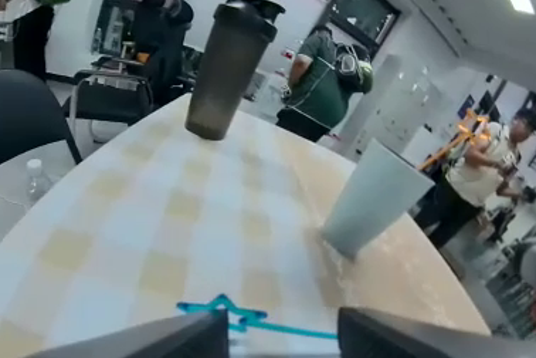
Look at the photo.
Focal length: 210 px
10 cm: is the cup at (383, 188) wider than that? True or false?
false
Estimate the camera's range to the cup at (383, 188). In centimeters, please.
18.9 cm
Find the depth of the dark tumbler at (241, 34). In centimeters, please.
23.1 cm
